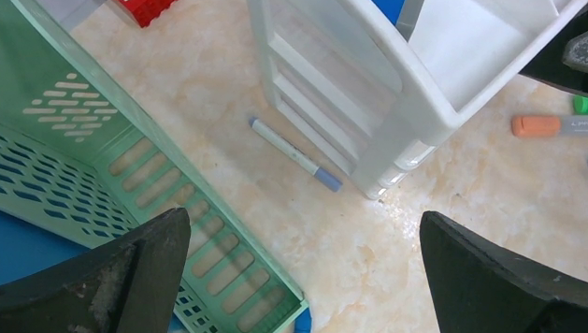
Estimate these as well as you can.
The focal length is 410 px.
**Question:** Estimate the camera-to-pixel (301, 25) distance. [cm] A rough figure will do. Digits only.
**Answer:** 26

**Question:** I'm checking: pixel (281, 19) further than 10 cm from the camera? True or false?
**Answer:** true

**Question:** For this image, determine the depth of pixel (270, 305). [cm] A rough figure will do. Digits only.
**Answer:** 41

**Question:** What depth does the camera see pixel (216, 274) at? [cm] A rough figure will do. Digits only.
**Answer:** 41

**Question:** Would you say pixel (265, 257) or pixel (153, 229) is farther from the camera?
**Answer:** pixel (265, 257)

